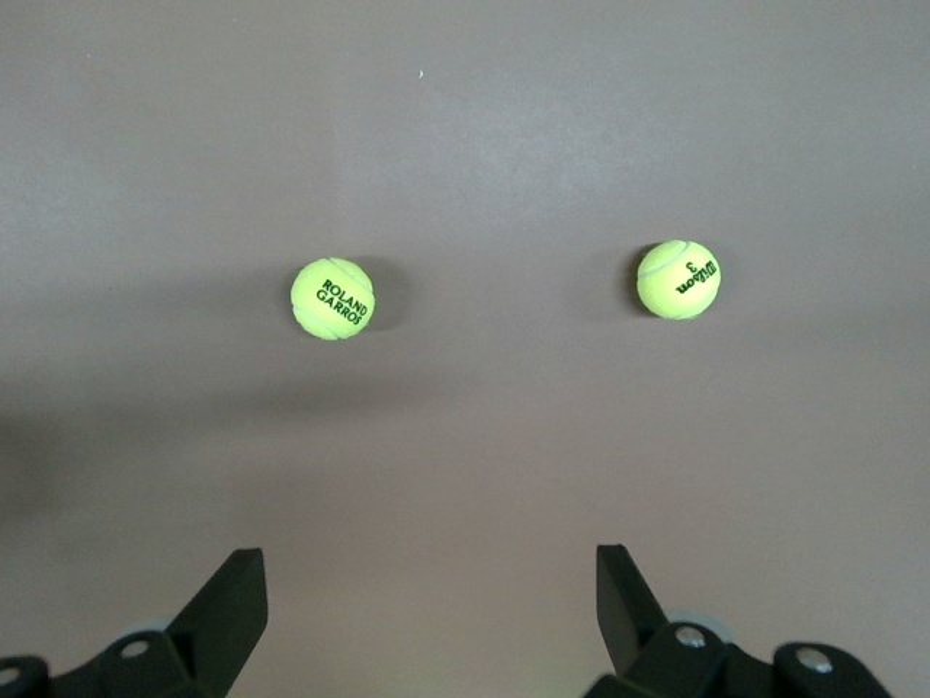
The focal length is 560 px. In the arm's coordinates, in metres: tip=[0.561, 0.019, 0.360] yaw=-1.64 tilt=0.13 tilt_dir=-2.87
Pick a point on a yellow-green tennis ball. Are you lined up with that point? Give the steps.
Yellow-green tennis ball: pixel (679, 272)
Spot straight below the gripper: (435, 323)
Gap right in the image ≈ 0.201 m
Gap up in the image ≈ 0.050 m
Image right, in the arm's axes = (cos(yaw), sin(yaw)) = (cos(-1.64), sin(-1.64)) = (-0.069, -0.998)
Image up, in the arm's axes = (-sin(yaw), cos(yaw)) = (0.998, -0.069)
Move = gap right * image right + gap up * image up = 0.201 * (-0.069, -0.998) + 0.050 * (0.998, -0.069) = (0.036, -0.204) m
New position = tip + move = (0.561, 0.019) + (0.036, -0.204) = (0.597, -0.185) m
Length of the move = sqrt(0.036^2 + (-0.204)^2) = 0.207 m
Lined up (within 0.02 m)? 0.207 >= 0.02, so no
